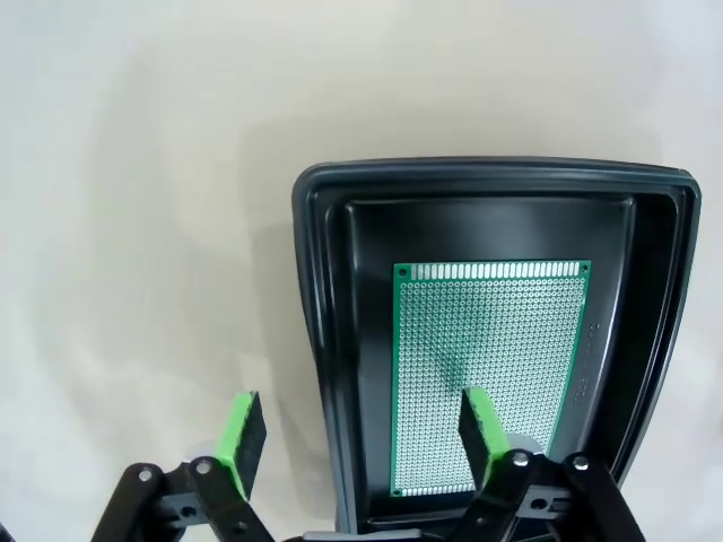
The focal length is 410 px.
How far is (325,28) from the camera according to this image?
0.393 feet

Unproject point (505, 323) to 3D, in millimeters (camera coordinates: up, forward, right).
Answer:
(-18, 153, 56)

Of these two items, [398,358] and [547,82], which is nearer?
[547,82]

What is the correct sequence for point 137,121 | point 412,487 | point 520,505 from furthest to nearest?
point 412,487 > point 137,121 > point 520,505

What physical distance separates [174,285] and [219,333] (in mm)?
26

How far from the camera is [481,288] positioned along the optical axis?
5.83 inches

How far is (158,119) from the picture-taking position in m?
0.13

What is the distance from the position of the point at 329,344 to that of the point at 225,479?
5.1 cm

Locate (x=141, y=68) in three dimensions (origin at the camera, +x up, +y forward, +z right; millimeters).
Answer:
(77, 120, -81)

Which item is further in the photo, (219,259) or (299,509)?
(299,509)

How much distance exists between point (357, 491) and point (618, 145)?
180 mm

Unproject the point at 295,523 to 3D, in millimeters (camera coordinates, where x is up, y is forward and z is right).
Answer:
(-133, 190, -36)

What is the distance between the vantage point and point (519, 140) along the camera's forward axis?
0.13m

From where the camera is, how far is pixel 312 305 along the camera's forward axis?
0.12 m

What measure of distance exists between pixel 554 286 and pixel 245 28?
0.490ft

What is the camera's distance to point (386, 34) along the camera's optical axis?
0.12 m

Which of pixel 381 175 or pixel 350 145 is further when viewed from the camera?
pixel 350 145

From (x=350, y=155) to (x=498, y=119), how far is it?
5.4cm

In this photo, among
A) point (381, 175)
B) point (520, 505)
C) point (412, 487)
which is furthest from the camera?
point (412, 487)

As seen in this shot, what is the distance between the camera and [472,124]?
0.13 meters

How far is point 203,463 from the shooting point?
97mm

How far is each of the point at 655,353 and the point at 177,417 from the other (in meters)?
0.21

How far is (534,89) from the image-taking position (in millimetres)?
127
